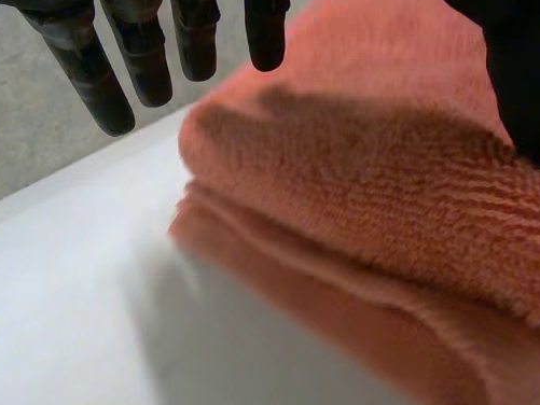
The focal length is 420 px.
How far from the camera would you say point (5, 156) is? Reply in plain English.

54.8 centimeters from the camera.

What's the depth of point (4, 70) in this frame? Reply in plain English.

Depth: 53.8 centimeters.

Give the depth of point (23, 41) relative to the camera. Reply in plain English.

It's roughly 54.3 centimeters from the lens.

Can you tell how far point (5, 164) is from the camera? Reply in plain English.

Approximately 54.9 centimeters.

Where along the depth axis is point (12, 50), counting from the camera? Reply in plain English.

Looks like 53.9 centimeters.

